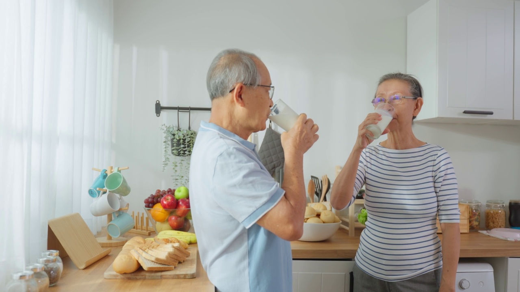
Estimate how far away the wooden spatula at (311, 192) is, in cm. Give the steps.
Endpoints: (311, 179), (310, 202)
True span ≈ 15.0 cm
Apparent span = √((311 − 310)² + (202 − 179)²) = 23 px
Focal length ≈ 400 px
Depth = focal length × true span / apparent span = 400 × 15.0 / 23 = 260.9 cm
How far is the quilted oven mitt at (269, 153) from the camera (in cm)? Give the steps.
Endpoints: (270, 121), (281, 184)
True span ≈ 39.3 cm
Apparent span = √((281 − 270)² + (184 − 121)²) = 64 px
Depth = focal length × true span / apparent span = 400 × 39.3 / 64 = 245.6 cm
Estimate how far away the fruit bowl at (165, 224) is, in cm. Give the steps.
Endpoints: (148, 220), (191, 221)
True span ≈ 21.6 cm
Apparent span = √((191 − 148)² + (221 − 220)²) = 43 px
Depth = focal length × true span / apparent span = 400 × 21.6 / 43 = 200.9 cm
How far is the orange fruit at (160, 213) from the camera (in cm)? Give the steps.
Endpoints: (153, 206), (166, 220)
True span ≈ 9.4 cm
Apparent span = √((166 − 153)² + (220 − 206)²) = 19 px
Depth = focal length × true span / apparent span = 400 × 9.4 / 19 = 197.9 cm
